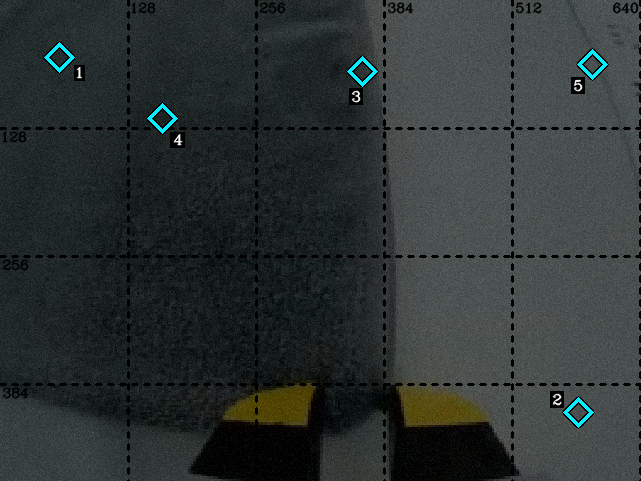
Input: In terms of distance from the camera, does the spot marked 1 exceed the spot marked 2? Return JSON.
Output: {"answer": true}
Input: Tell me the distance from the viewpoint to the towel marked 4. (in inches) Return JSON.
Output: {"answer_in": 6.0}
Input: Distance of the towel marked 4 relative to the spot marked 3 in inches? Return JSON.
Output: {"answer_in": 3.5}
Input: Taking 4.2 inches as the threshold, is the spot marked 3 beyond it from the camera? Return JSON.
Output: {"answer": true}
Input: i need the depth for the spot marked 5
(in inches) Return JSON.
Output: {"answer_in": 5.8}
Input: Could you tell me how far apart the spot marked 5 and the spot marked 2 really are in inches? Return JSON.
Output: {"answer_in": 6.6}
